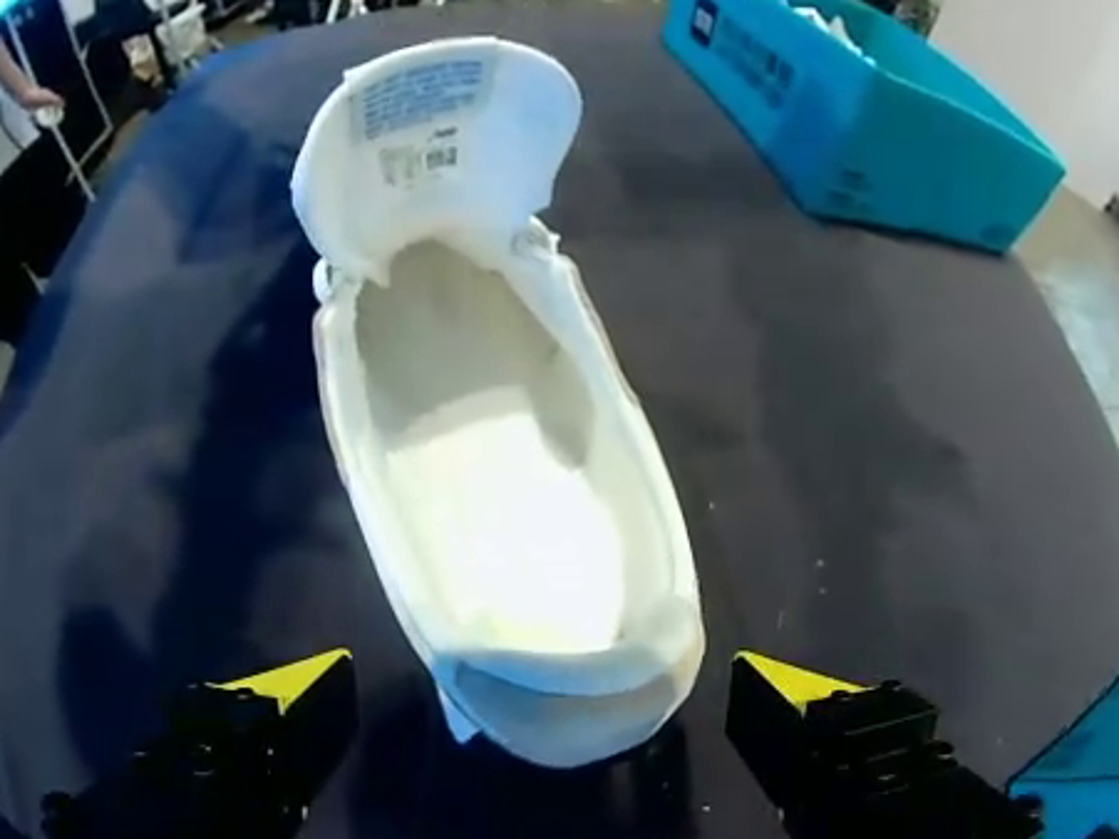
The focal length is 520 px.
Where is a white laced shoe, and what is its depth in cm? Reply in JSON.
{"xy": [499, 485], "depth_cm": 21.3}
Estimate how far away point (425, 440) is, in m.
0.214
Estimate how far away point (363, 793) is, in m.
0.172
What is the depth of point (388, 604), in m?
0.203
